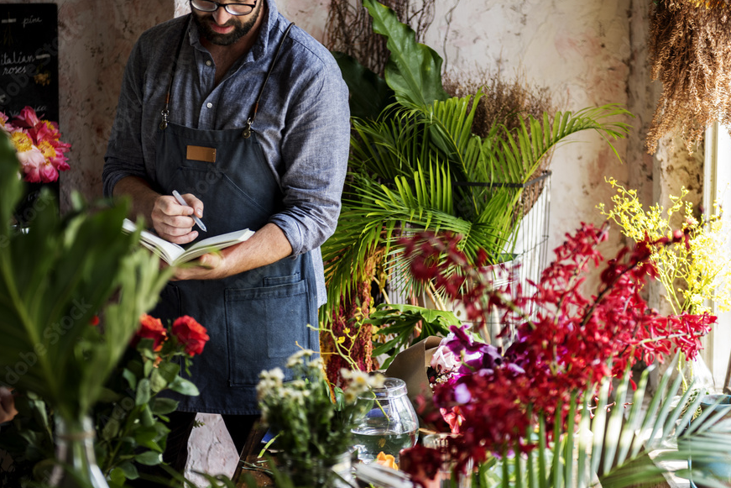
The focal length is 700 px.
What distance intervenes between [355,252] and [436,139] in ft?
1.48

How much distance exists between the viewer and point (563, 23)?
2640mm

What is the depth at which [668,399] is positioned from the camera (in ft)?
2.82

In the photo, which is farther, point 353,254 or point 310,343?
point 353,254

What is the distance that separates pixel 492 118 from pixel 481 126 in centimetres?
5

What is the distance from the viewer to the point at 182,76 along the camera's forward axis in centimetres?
177

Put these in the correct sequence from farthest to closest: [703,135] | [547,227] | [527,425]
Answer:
[547,227], [703,135], [527,425]

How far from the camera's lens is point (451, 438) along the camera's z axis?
72 centimetres

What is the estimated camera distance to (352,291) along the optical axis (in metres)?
2.43

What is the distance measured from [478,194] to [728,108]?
0.78m

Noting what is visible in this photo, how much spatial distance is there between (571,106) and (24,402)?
234cm

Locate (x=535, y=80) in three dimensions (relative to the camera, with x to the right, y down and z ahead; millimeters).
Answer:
(651, -625, 2666)

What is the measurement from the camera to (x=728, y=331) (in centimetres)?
211

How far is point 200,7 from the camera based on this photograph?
163cm

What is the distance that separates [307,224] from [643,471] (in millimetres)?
1071

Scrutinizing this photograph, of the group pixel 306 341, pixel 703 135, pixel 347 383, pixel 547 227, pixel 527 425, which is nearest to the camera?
pixel 527 425

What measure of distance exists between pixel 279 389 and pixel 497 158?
73.8 inches

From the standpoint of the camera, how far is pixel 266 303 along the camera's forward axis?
1.74 meters

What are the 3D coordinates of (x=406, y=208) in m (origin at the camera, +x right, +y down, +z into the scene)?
(0.12, -0.11, 2.11)

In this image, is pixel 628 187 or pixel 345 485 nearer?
pixel 345 485

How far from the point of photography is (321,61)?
5.66 ft

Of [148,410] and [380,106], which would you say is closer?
[148,410]

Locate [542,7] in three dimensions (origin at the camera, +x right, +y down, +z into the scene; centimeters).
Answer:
(67, -89, 263)
